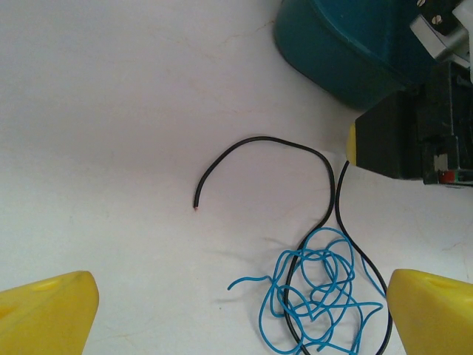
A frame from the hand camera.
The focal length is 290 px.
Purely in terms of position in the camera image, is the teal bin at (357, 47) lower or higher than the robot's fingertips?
Higher.

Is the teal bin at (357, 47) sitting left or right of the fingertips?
right

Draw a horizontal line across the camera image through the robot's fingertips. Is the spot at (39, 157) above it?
Yes.

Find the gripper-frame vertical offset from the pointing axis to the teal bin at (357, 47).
6.6 centimeters up.

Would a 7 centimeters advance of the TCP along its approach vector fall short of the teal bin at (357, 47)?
Yes.

